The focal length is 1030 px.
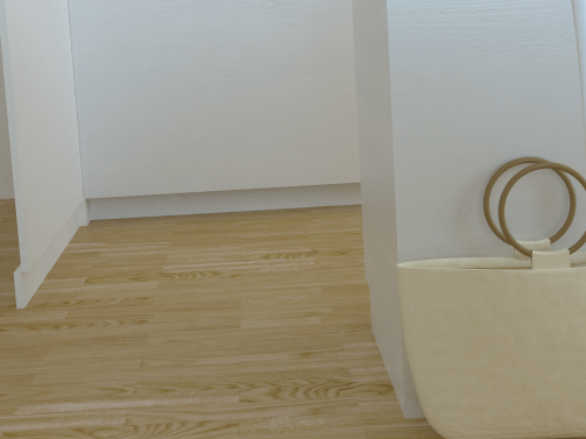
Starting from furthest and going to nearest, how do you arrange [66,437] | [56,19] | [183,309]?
[56,19] → [183,309] → [66,437]

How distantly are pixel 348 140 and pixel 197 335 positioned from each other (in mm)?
1386

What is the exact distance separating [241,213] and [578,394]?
6.82 feet

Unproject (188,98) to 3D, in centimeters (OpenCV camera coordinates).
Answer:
(-37, -43, 364)

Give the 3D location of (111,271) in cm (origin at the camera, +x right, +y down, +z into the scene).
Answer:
(-55, 16, 310)

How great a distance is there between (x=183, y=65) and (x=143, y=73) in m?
0.14

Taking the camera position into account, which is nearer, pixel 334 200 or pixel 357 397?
pixel 357 397

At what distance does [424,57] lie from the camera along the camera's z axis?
185 centimetres

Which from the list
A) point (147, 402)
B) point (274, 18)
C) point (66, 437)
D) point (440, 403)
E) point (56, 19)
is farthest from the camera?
point (274, 18)

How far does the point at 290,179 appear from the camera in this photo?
3720 mm

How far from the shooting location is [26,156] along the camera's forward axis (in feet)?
9.13

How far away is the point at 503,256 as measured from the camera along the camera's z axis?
1.94 m

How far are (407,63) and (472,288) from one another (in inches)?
16.2

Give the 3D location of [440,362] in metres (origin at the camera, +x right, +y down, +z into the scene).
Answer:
(0.26, 0.25, 1.84)

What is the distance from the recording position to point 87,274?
3.09 m

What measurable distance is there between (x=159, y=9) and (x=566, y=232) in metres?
2.04

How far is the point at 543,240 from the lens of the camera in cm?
191

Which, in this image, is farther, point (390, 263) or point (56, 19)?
point (56, 19)

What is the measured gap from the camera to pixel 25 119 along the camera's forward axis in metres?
2.78

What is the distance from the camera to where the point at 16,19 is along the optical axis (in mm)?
2730

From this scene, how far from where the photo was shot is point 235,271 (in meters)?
3.03

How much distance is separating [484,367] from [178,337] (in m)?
0.90

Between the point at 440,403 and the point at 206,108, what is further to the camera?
the point at 206,108
